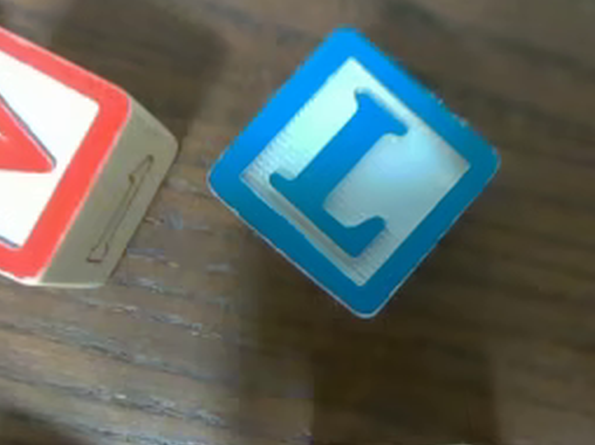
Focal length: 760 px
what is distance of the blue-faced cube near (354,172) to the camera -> Maybe 10.4 centimeters.
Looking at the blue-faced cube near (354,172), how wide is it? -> Maybe 3.0 centimeters.
